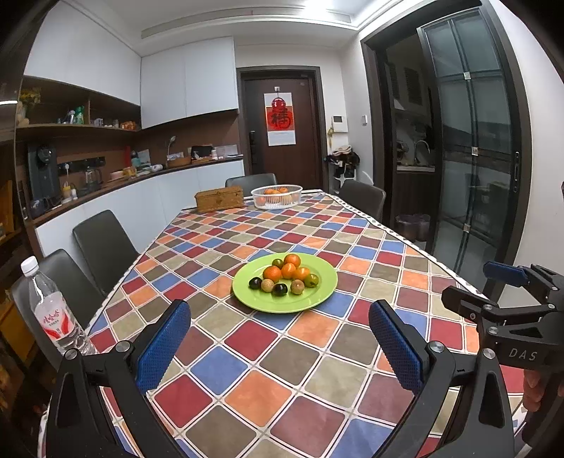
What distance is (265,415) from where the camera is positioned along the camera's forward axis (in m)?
0.203

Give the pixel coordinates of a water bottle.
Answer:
(52, 310)

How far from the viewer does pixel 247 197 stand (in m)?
1.354

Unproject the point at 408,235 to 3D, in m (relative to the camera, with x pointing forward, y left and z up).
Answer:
(2.104, -1.428, 0.045)

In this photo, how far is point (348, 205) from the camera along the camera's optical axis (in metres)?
0.991

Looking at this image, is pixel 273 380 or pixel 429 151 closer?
pixel 273 380

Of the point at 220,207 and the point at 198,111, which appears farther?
the point at 198,111

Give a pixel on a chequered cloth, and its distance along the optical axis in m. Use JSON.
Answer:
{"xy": [246, 338], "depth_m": 0.332}

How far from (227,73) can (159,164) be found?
1243mm

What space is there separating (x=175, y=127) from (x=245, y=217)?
1.844 meters

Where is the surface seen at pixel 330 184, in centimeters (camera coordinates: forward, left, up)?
(254.2, -61.3, 66.9)

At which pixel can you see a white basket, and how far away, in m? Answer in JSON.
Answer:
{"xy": [276, 197], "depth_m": 0.992}

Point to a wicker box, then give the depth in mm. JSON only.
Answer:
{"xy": [219, 199], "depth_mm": 1095}

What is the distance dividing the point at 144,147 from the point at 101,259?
175.7 cm

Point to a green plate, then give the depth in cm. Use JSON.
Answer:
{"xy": [317, 299], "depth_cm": 38.5}

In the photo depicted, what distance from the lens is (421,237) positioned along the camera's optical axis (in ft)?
7.020

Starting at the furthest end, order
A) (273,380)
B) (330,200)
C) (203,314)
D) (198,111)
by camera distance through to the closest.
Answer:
(198,111)
(330,200)
(203,314)
(273,380)

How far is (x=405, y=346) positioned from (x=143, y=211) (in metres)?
1.919

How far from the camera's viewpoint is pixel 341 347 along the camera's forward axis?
0.972 ft

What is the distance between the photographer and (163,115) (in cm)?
167.1

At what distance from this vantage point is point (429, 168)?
2.123 m

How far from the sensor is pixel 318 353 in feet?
0.958
